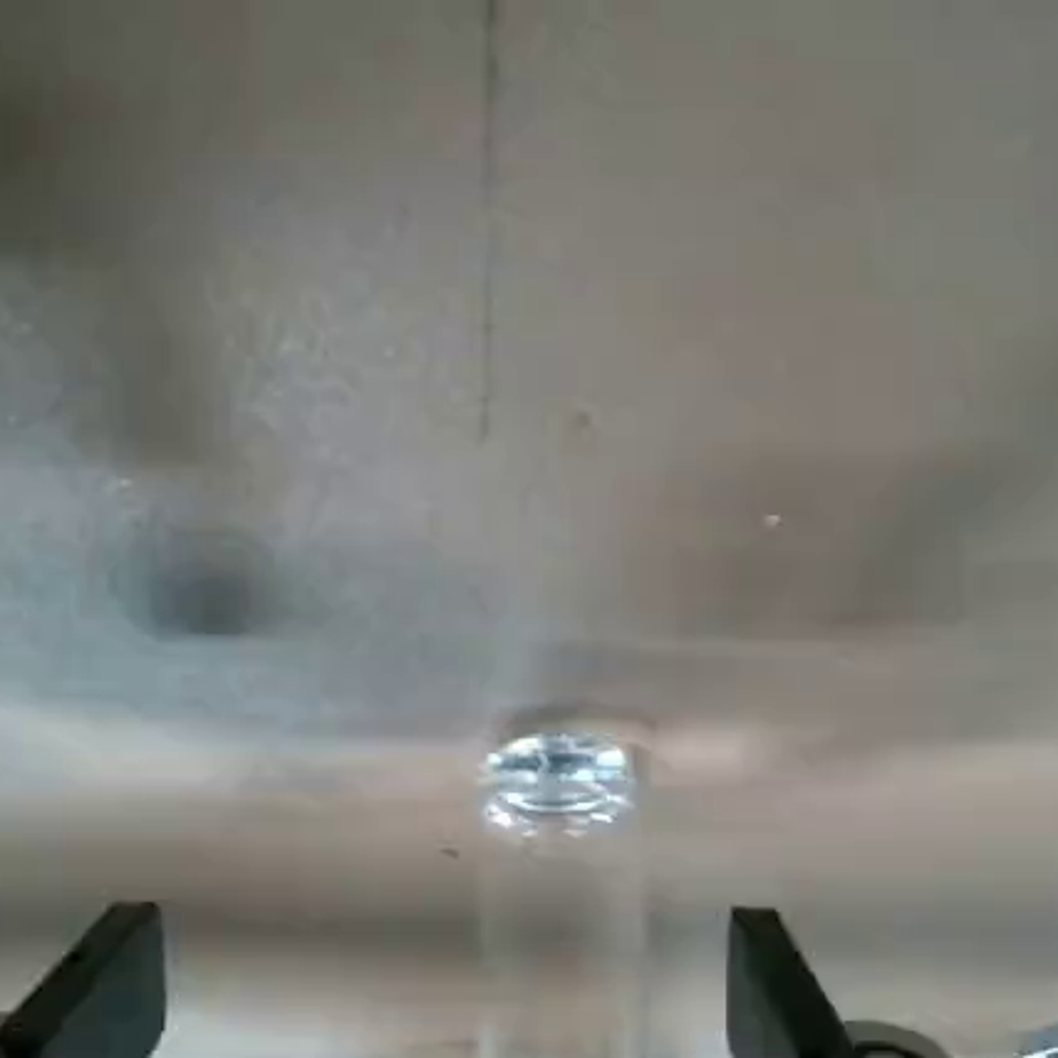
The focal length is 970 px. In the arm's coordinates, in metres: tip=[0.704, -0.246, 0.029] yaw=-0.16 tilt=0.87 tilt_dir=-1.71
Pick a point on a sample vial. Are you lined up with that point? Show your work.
Sample vial: pixel (561, 952)
Where the gripper would land if it went straight down: (453, 758)
Error right in the picture ~ 0.019 m
Error up in the picture ~ -0.029 m
Picture right, in the arm's axes = (cos(yaw), sin(yaw)) = (cos(-0.16), sin(-0.16)) = (0.987, -0.159)
Picture up, in the arm's axes = (-sin(yaw), cos(yaw)) = (0.159, 0.987)
Move = error right * picture right + error up * picture up = 0.019 * (0.987, -0.159) + (-0.029) * (0.159, 0.987) = (0.014, -0.032) m
Target = tip + move = (0.704, -0.246) + (0.014, -0.032) = (0.718, -0.278) m
Distance to move = sqrt(0.014**2 + (-0.032)**2) = 0.035 m
Lined up (within 0.02 m)? 0.035 >= 0.02, so no
